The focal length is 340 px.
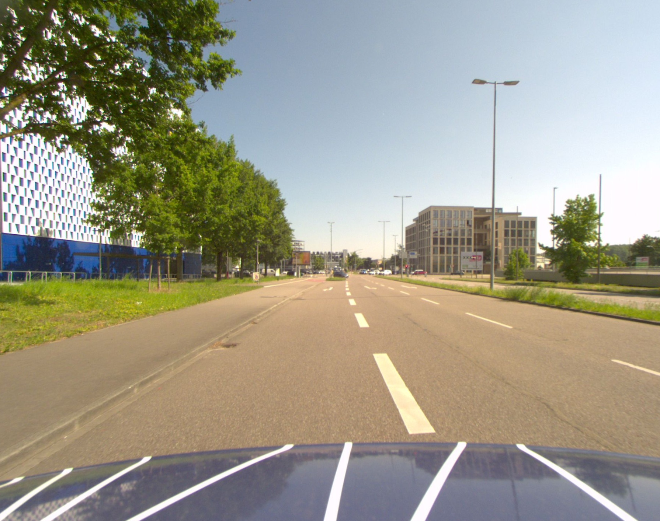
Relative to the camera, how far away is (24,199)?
2912 centimetres

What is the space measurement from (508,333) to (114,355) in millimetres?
8662

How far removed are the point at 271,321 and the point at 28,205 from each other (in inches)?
1163

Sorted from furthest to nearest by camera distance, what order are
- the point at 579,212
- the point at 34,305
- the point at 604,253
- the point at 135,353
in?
the point at 579,212 > the point at 604,253 > the point at 34,305 > the point at 135,353

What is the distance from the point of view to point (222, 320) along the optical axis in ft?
36.3

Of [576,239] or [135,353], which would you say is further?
[576,239]

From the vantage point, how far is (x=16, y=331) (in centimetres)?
864

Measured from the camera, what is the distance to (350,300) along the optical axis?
17803 mm

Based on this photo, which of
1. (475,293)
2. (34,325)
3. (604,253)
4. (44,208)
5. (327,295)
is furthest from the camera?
(604,253)

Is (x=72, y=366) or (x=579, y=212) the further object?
(x=579, y=212)

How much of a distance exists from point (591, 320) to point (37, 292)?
18576 millimetres

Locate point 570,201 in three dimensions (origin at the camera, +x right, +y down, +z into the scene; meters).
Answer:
(28.31, -6.83, 38.08)

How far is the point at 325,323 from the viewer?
35.1ft

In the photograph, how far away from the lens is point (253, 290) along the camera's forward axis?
2429 cm

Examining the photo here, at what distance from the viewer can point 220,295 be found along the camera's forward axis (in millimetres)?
18592

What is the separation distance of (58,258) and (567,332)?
39.4m

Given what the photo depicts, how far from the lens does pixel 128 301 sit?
1373 cm

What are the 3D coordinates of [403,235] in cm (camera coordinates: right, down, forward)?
(1081, -351, 4845)

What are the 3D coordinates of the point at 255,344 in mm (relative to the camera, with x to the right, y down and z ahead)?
(-1712, 1989, 7909)

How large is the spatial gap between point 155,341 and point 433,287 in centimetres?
2321

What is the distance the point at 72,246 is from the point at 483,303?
37468 mm

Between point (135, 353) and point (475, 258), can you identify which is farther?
point (475, 258)

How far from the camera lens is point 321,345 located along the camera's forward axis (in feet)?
24.6
